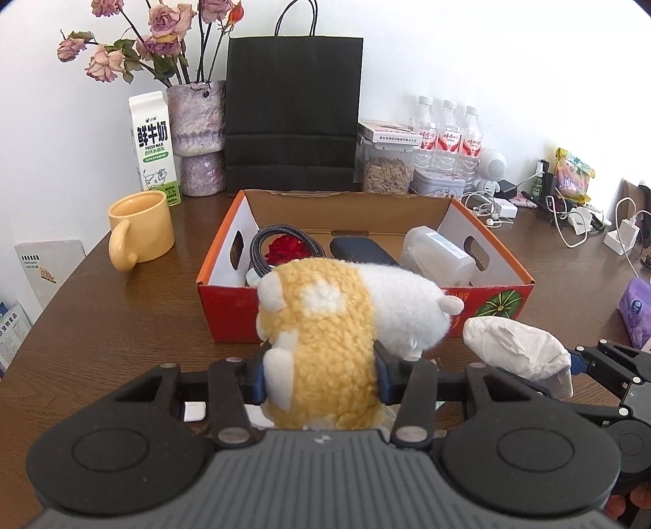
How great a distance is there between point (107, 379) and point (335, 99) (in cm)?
54.7

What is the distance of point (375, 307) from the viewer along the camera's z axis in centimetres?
15.0

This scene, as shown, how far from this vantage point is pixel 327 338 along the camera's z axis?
0.122 meters

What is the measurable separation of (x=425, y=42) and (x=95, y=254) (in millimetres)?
781

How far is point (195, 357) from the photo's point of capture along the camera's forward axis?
258 mm

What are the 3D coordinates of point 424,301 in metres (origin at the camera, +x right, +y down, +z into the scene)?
(0.055, 0.016, 0.160)

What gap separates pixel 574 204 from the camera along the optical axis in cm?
66.0

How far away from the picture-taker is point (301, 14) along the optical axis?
0.462 metres

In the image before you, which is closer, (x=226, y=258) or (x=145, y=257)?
(x=226, y=258)

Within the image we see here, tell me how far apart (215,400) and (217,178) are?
0.591 metres

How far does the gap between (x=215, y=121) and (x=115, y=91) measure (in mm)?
339

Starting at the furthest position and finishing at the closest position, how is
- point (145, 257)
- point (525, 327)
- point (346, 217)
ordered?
point (346, 217)
point (145, 257)
point (525, 327)

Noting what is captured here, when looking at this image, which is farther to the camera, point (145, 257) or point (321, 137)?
point (321, 137)

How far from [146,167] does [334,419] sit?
556 millimetres

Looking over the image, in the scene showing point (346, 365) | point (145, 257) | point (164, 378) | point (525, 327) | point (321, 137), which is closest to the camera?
point (164, 378)

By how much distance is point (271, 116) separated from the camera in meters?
0.509

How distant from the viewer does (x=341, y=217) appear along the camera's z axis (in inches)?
17.76

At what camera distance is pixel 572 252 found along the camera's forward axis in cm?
49.1

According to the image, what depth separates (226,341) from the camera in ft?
0.900

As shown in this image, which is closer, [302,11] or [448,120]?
[302,11]

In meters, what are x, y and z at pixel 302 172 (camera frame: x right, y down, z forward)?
(-0.042, -0.193, 0.569)

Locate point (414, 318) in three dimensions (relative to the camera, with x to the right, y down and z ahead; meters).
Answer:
(0.048, 0.025, 0.157)

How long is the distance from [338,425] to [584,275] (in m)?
0.580
